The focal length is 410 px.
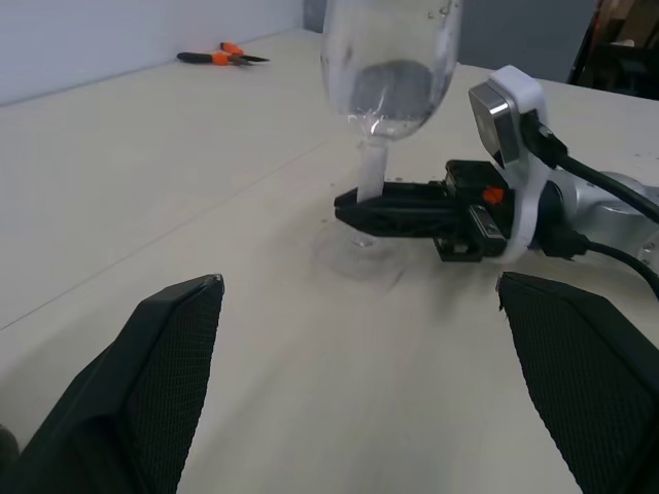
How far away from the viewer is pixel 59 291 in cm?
28.4

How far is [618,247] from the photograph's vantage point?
0.860 feet

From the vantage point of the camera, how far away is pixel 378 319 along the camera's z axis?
0.270 m

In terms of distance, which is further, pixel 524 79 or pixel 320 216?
pixel 320 216

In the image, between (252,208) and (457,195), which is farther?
(252,208)

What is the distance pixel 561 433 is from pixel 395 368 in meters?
0.168

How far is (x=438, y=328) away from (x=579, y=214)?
0.114m

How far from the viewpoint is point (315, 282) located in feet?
0.965

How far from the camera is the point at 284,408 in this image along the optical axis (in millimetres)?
220

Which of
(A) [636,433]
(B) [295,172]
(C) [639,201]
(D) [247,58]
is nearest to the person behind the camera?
(A) [636,433]

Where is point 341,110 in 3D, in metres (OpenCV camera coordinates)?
(0.007, -0.079, 0.231)

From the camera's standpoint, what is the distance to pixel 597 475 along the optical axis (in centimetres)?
6.8

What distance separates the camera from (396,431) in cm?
21.1

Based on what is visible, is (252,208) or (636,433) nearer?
(636,433)

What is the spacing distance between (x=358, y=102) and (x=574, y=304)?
176mm

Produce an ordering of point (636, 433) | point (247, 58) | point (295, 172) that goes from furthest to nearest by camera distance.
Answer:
1. point (247, 58)
2. point (295, 172)
3. point (636, 433)

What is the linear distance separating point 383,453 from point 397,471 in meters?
0.011

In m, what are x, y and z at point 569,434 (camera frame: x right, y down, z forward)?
(0.045, 0.035, 0.075)

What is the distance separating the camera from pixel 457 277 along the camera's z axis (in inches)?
11.82

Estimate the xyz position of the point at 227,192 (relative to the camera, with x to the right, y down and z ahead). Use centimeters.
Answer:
(-9.5, -5.2, 38.1)

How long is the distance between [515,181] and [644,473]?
0.201 meters

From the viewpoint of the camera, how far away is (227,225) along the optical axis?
34.4 cm

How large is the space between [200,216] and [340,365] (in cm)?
19.0
